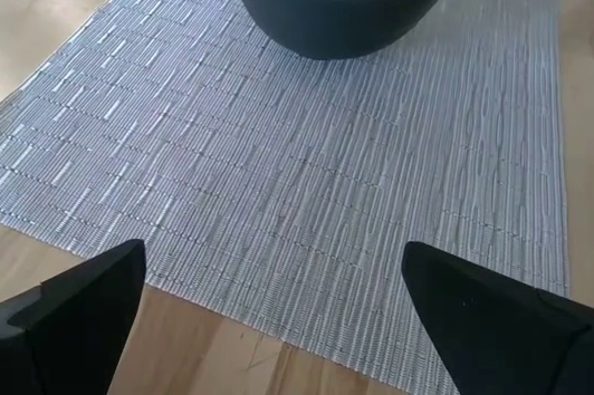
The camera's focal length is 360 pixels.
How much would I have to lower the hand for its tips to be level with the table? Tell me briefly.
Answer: The tips are 9 cm up.
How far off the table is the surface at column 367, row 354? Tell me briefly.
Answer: It's 0 cm up.
